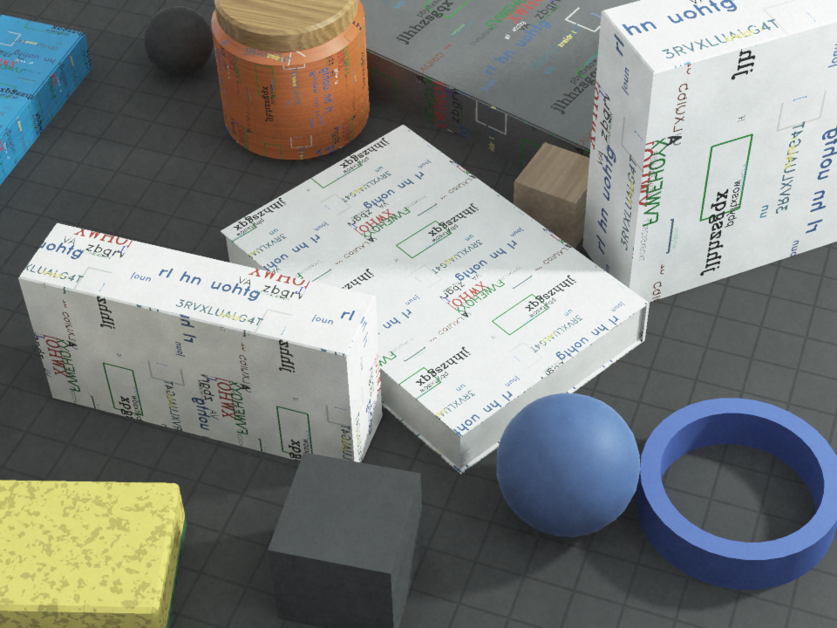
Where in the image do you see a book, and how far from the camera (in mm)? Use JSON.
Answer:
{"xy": [447, 289], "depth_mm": 823}

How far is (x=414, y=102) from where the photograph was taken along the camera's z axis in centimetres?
95.9

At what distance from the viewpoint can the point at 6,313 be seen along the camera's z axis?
0.86 metres

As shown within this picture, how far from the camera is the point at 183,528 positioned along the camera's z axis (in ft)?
2.47

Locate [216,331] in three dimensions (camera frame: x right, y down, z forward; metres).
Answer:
(-0.093, 0.008, 0.731)

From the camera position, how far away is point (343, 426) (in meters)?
0.75

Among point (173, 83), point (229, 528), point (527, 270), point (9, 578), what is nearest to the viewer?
point (9, 578)

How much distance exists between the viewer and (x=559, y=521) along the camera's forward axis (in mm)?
716

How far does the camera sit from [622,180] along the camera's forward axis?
31.66 inches

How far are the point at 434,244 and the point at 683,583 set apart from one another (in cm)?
22.7

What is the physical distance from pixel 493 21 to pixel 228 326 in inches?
13.20

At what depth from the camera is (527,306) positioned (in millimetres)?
814

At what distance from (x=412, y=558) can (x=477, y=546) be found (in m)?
0.04

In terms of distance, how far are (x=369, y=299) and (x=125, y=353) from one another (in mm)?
125

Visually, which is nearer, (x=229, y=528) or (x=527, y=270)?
(x=229, y=528)

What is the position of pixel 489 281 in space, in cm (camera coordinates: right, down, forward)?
(3.7, -1.7, 82.7)

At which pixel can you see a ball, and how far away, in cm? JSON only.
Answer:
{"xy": [568, 465], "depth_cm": 70.6}

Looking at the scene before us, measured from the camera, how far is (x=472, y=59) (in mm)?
947

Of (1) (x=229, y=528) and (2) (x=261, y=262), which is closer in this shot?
(1) (x=229, y=528)
